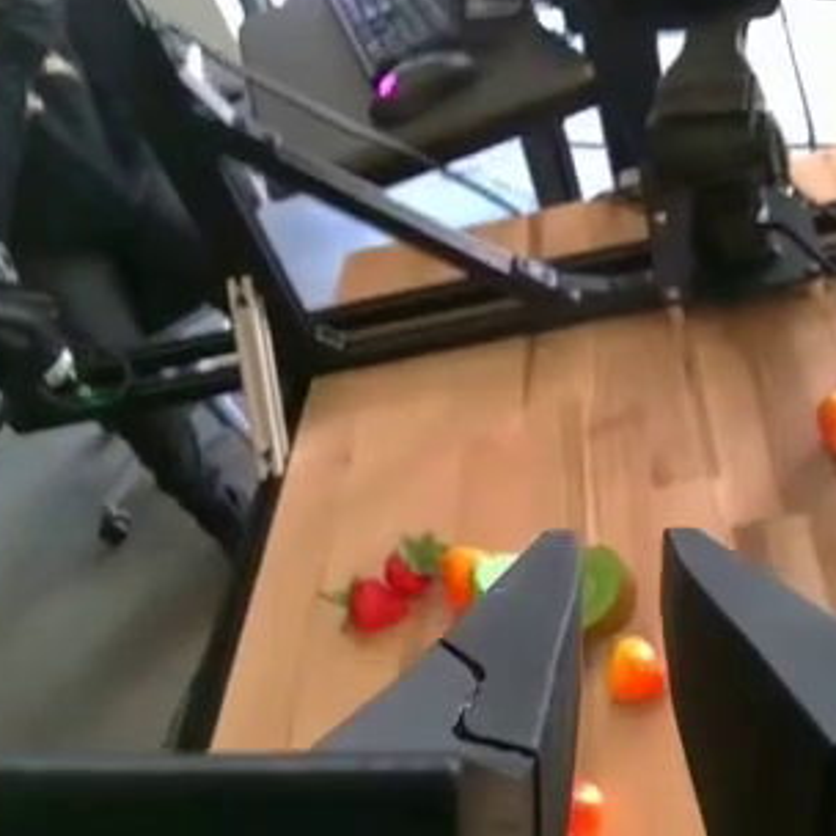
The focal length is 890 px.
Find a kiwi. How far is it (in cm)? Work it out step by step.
Location: (606, 584)
Edge pixels: (609, 548), (609, 633)
Apparent size = 633 - 548 = 85 px
Real size: about 4.6 cm
Depth = focal length * real size / apparent size = 890 * 4.6 / 85 = 48.2 cm
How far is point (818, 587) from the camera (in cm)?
48.8
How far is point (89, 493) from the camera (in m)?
2.039
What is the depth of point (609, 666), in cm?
46.4
